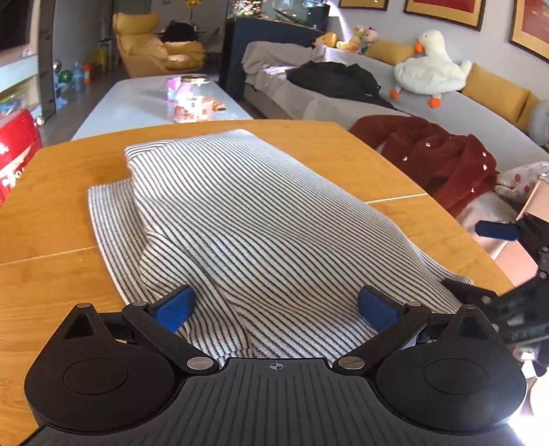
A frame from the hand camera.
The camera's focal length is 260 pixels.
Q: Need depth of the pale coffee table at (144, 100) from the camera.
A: 840 mm
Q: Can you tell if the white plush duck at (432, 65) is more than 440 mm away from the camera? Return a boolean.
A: true
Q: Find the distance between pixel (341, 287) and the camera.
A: 159 mm
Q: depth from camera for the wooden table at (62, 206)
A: 195 mm
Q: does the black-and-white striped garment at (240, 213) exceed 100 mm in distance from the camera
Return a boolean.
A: true
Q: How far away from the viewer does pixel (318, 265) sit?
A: 172 mm
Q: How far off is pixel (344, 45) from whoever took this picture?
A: 1828 mm
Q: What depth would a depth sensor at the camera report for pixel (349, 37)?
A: 1836 mm
